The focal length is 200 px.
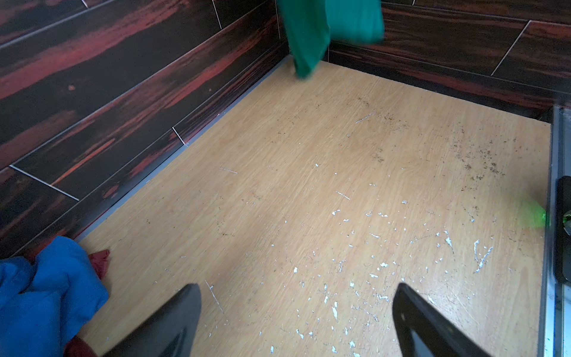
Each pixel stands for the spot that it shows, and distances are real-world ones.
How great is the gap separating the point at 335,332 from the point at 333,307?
29 millimetres

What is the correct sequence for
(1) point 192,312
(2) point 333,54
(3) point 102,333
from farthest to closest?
1. (2) point 333,54
2. (3) point 102,333
3. (1) point 192,312

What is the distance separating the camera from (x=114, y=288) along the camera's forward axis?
343 millimetres

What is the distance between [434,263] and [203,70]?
609 mm

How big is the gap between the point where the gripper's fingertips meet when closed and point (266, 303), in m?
0.254

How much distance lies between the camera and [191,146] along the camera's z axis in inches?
20.03

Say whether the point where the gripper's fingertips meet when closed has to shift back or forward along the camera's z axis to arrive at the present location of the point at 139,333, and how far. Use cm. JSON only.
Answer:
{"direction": "back", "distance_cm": 2.7}

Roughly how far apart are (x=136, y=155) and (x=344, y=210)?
1.519ft

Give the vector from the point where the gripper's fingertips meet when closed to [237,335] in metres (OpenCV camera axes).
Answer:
(-0.074, 0.163, 0.198)

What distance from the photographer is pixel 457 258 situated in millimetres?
319

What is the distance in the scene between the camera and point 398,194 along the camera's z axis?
38.8 cm

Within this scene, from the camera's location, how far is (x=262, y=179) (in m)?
0.434

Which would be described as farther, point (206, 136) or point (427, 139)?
point (206, 136)

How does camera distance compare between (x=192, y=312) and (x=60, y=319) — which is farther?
(x=60, y=319)

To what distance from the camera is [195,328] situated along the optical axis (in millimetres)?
93

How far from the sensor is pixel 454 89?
0.536 m

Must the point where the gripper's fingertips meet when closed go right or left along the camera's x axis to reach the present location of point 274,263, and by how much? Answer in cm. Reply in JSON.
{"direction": "left", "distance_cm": 2.3}

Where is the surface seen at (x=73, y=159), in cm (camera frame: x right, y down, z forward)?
(-39.0, -3.2, 36.1)

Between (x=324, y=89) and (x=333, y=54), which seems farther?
(x=333, y=54)

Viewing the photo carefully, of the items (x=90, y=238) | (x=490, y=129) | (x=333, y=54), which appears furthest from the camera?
(x=333, y=54)

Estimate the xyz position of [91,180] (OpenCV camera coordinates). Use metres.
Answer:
(-0.391, 0.004, 0.397)

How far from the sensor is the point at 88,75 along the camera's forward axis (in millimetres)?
335

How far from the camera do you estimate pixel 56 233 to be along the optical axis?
384 mm

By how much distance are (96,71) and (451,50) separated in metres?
0.752

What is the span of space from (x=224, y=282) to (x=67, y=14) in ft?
1.456

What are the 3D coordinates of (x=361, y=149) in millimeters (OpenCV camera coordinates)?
(167, -62, 455)

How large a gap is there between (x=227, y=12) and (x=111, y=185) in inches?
18.05
